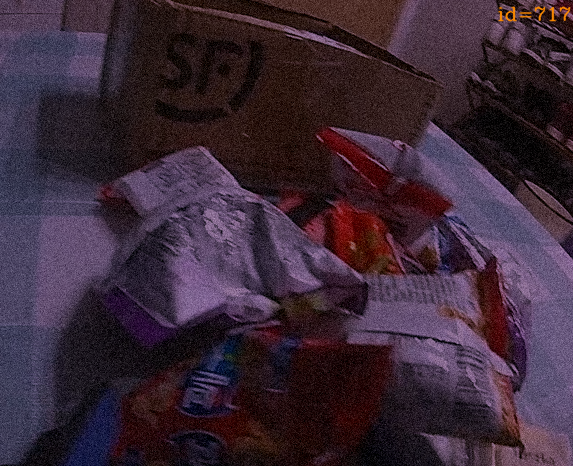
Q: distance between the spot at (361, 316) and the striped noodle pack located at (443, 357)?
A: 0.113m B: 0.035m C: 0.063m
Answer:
B
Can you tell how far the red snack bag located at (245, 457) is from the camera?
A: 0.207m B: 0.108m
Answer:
B
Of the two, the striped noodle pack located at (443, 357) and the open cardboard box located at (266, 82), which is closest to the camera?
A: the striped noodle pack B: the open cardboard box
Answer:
A
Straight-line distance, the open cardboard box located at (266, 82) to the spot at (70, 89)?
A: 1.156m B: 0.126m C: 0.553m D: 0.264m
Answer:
D
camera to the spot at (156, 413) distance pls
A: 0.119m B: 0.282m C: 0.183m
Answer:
A
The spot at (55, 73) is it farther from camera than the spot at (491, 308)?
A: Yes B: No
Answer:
A
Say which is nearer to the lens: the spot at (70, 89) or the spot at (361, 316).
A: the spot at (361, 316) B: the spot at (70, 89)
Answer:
A
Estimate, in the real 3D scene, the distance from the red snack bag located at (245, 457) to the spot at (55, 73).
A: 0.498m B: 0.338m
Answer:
A
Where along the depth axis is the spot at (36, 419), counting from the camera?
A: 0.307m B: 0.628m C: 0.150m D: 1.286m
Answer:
C
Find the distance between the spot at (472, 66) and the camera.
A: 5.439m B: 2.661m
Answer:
B
